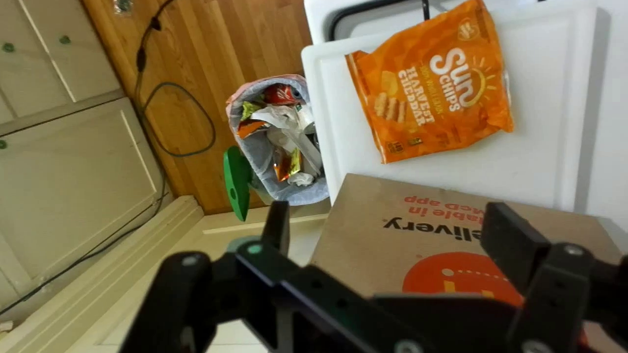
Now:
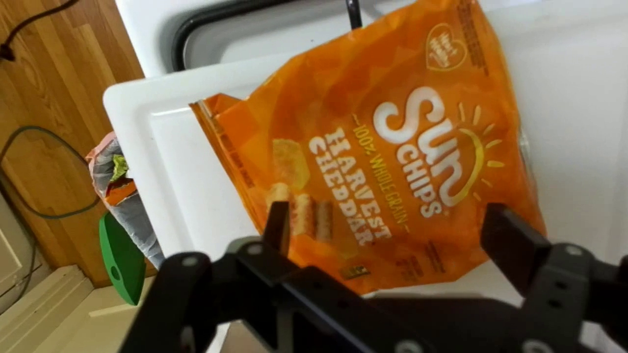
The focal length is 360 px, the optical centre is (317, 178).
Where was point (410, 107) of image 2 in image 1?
[448, 57]
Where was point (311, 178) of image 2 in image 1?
[398, 90]
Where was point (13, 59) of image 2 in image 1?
[159, 28]
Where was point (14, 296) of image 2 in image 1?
[151, 213]
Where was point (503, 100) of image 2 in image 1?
[494, 54]
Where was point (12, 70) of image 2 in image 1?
[158, 37]
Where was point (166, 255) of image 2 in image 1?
[318, 134]
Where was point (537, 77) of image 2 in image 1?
[517, 43]
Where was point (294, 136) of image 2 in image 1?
[392, 69]
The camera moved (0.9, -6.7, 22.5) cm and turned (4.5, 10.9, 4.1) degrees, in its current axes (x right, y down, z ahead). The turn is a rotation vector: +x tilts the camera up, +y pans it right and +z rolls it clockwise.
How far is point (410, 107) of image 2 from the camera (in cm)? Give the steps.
Same point in image 1: (448, 57)
Lens distortion: small
With the camera's turn undone = (448, 57) rotated by (-4.5, -10.9, -4.1) degrees = (365, 86)
Disparity in x = 365 − 410 = -45 px
Pixels from centre = 365 − 317 = 48 px
Depth = (focal length × move right − pixels from centre × move ahead) ÷ disparity = (360 × 0.9 − 48 × 22.5) ÷ (-45) = (324 − 1080) ÷ (-45) = -756 ÷ (-45) = 16.8 cm
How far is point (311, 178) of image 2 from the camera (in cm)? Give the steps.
Same point in image 1: (398, 90)
Lens distortion: small
With the camera's turn undone = (398, 90) rotated by (-4.5, -10.9, -4.1) degrees = (322, 118)
Disparity in y = 118 − 178 = -60 px
Pixels from centre = 118 − 178 = -60 px
Depth = (focal length × move down − pixels from centre × move ahead) ÷ disparity = (360 × (-6.7) − (-60) × 22.5) ÷ (-60) = (-2412 − (-1350)) ÷ (-60) = -1062 ÷ (-60) = 17.7 cm
